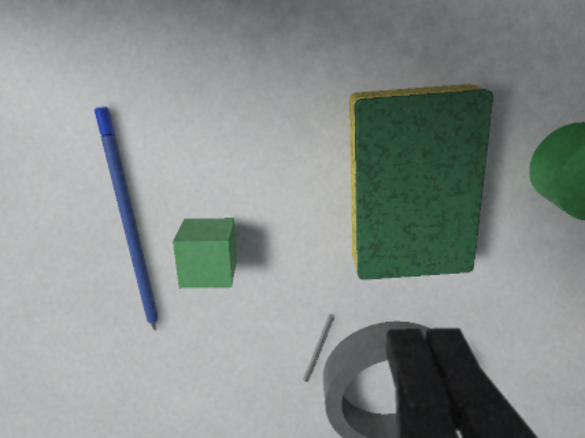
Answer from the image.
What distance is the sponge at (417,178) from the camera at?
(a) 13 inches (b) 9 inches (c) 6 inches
(b) 9 inches
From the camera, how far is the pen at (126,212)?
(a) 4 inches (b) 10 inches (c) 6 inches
(b) 10 inches
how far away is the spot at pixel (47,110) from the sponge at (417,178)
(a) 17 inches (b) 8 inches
(b) 8 inches
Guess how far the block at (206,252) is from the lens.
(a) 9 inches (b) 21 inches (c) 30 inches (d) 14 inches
(a) 9 inches
